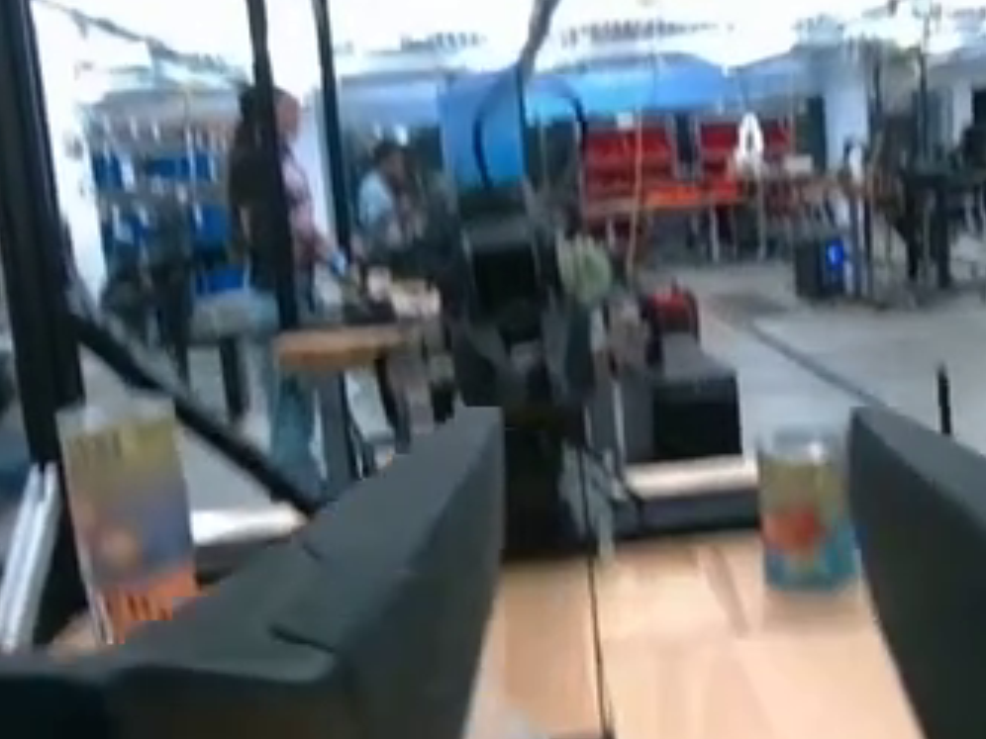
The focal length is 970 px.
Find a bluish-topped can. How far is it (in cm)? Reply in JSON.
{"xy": [809, 532], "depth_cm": 67.3}
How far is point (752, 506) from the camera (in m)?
0.81
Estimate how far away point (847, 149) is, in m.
5.65
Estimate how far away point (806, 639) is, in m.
0.51
